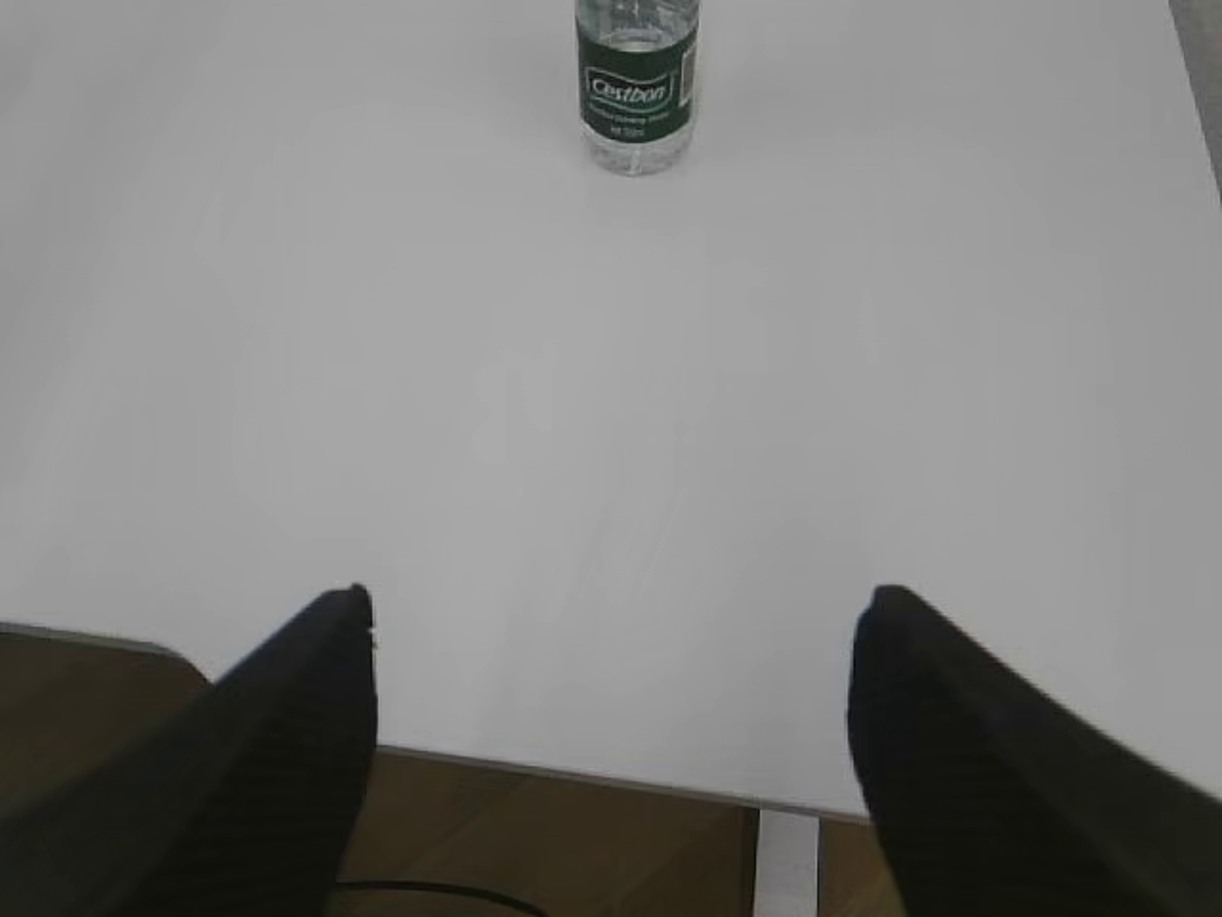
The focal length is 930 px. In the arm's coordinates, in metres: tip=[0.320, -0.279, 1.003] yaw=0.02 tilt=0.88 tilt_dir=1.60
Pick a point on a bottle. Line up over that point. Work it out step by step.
Bottle: at (634, 86)
Going straight down, the gripper lands at: (610, 788)
Error right in the picture ≈ 0.017 m
Error up in the picture ≈ 0.301 m
Picture right, in the arm's axes = (cos(yaw), sin(yaw)) = (cos(0.02), sin(0.02)) = (1.000, 0.020)
Picture up, in the arm's axes = (-sin(yaw), cos(yaw)) = (-0.020, 1.000)
Move = error right × picture right + error up × picture up = 0.017 × (1.000, 0.020) + 0.301 × (-0.020, 1.000) = (0.011, 0.301) m
Target = tip + move = (0.320, -0.279) + (0.011, 0.301) = (0.331, 0.022) m
Distance to move = √(0.011² + 0.301²) = 0.301 m
Lined up already (within 0.02 m)? 0.301 ≥ 0.02, so no
